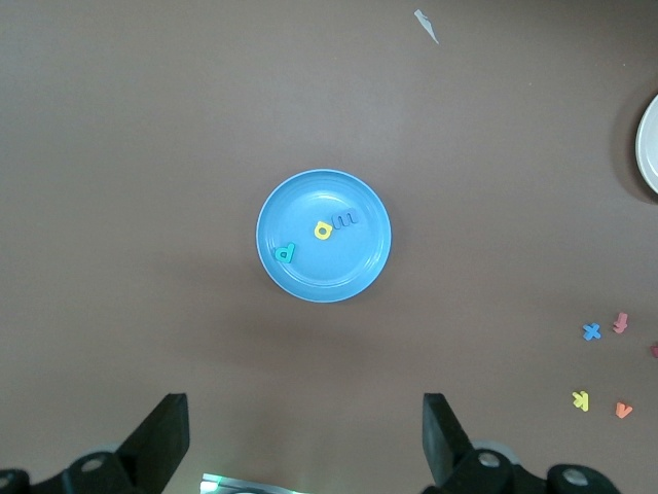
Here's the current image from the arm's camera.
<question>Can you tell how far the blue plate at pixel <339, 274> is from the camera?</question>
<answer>611 mm</answer>
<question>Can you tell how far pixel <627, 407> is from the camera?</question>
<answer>666 mm</answer>
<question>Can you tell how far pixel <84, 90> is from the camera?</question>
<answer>568 mm</answer>
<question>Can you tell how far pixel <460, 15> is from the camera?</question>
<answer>561 mm</answer>
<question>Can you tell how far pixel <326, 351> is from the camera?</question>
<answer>641 mm</answer>
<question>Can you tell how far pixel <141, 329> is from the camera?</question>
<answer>630 mm</answer>
